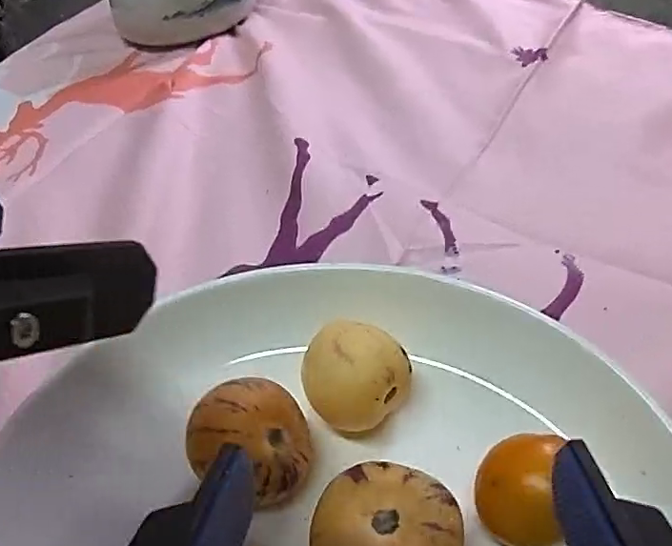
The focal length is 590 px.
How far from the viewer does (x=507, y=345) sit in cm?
20.9

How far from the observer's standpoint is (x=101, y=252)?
4.05 inches

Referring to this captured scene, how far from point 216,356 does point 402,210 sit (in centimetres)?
12.9

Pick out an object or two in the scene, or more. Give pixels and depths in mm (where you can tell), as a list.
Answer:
- small glossy orange fruit (518,491): 159 mm
- dark stem scar (386,520): 154 mm
- pale yellow smooth fruit (355,374): 191 mm
- darker striped round fruit (249,438)
- wide white ceramic plate (605,369): 189 mm

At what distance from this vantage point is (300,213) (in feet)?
0.982

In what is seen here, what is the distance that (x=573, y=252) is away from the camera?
0.907 ft

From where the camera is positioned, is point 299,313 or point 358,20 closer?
point 299,313

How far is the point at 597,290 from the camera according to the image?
25.8 cm

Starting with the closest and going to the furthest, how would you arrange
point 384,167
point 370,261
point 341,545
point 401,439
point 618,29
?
point 341,545 < point 401,439 < point 370,261 < point 384,167 < point 618,29

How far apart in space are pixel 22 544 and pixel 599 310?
0.258 metres

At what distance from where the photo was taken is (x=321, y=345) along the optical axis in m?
0.199

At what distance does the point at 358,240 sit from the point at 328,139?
92 millimetres

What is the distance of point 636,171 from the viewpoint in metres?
0.322

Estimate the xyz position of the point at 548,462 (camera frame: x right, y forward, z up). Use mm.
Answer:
(63, 160, -56)

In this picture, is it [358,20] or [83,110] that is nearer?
[83,110]

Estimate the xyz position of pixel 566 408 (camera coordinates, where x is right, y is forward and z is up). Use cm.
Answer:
(8.2, 19.4, -4.8)

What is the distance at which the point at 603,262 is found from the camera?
0.889 ft

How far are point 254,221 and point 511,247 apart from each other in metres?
0.131
